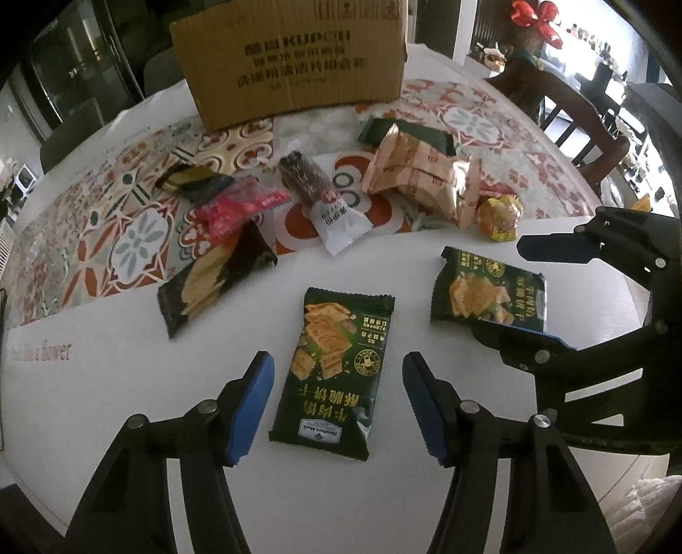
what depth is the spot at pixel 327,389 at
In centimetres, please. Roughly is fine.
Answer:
12 centimetres.
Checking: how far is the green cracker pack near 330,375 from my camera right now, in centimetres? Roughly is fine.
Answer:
13 centimetres.
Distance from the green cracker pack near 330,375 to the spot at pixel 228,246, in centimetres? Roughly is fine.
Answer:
10 centimetres.
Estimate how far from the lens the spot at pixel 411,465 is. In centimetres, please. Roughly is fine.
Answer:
11 centimetres.
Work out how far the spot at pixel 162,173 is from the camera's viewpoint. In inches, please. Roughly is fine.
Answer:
9 inches.
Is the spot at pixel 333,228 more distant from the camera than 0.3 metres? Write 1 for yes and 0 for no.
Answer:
0
